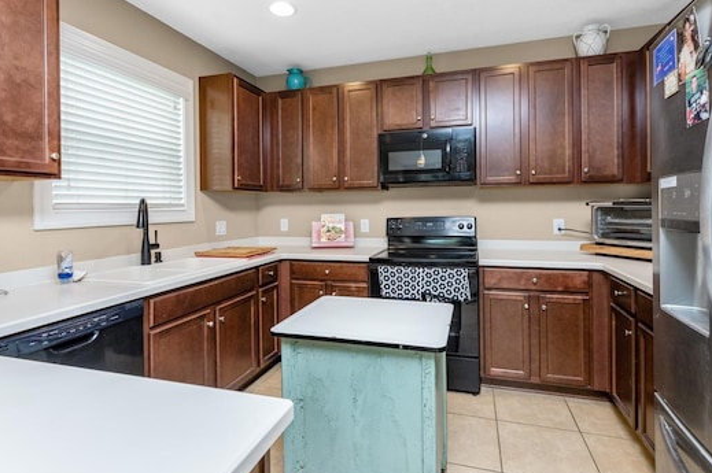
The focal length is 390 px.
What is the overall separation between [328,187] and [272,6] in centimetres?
140

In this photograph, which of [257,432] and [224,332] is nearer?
[257,432]

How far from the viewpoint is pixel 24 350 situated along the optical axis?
1305mm

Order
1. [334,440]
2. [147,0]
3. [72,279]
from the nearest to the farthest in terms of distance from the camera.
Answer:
[334,440], [72,279], [147,0]

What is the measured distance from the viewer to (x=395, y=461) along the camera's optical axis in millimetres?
1409

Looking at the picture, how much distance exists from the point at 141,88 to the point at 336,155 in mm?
1484

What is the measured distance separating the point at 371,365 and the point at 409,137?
2.05 metres

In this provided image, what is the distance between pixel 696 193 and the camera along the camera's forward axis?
3.22ft

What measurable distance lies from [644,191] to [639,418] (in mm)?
1677

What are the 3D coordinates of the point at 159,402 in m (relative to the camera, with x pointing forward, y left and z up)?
(0.71, 0.35, -0.30)

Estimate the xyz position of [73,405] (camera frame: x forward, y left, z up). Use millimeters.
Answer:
(699, 506, -300)

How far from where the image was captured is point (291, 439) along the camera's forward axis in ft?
4.96

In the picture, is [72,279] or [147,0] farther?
[147,0]

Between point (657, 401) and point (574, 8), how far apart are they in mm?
2410

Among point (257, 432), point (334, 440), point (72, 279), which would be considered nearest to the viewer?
point (257, 432)

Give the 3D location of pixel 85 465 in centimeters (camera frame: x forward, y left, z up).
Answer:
(53, 36, -31)

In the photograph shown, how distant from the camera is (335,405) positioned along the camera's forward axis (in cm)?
144

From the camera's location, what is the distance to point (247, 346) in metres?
2.68

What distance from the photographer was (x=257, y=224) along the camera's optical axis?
386 centimetres

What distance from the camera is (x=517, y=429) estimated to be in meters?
2.26

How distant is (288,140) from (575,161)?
7.30ft

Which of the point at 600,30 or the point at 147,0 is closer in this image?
the point at 147,0

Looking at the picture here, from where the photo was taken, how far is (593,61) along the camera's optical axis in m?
2.63
